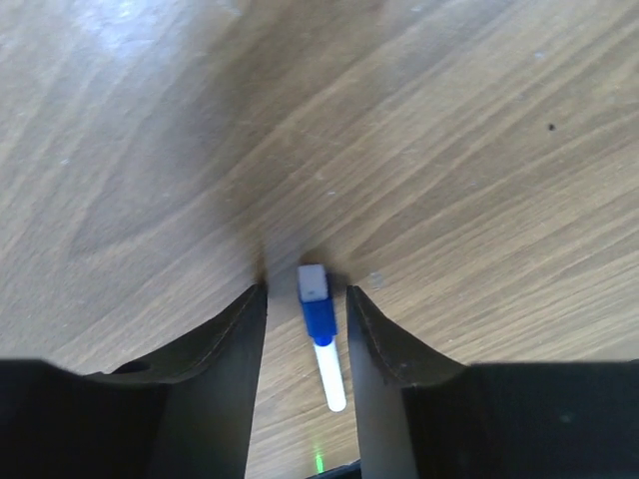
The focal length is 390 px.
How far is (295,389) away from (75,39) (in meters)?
0.18

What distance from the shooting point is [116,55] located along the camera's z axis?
0.09 meters

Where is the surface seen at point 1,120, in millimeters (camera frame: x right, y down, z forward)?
(-81, -32, 98)

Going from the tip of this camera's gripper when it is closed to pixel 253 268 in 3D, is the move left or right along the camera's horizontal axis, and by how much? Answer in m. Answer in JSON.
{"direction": "left", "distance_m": 0.019}

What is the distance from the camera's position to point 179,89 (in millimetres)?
97

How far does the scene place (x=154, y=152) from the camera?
0.11 meters

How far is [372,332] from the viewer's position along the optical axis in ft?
0.31

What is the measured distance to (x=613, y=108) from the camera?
0.362 feet

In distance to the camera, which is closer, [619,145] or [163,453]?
[163,453]

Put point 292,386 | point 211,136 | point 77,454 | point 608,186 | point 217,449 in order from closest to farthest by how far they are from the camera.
point 77,454, point 217,449, point 211,136, point 608,186, point 292,386

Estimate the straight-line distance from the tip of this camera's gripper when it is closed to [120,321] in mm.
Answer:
77

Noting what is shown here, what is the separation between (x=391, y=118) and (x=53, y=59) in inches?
3.30

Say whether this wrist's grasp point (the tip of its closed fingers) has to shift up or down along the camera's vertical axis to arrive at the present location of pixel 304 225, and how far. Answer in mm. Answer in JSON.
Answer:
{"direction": "up", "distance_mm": 25}

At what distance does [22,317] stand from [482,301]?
0.19 metres

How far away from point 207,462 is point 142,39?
3.68 inches

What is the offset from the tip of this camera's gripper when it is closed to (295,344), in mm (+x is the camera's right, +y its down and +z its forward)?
(-6, 27, 30)

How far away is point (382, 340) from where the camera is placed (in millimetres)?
90

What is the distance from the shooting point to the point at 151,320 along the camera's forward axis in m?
0.16

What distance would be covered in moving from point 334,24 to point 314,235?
0.07 m

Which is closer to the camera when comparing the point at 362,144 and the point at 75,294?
the point at 362,144

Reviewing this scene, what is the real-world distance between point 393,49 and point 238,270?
0.291 ft

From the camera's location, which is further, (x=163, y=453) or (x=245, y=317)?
(x=245, y=317)

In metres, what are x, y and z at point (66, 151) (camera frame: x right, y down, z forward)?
(-0.070, -0.025, 0.105)

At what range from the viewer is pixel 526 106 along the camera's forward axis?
0.354 ft

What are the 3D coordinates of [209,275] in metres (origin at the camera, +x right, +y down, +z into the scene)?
(-0.041, 0.012, 0.143)

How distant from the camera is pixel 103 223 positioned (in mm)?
123

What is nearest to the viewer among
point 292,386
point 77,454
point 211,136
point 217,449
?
point 77,454
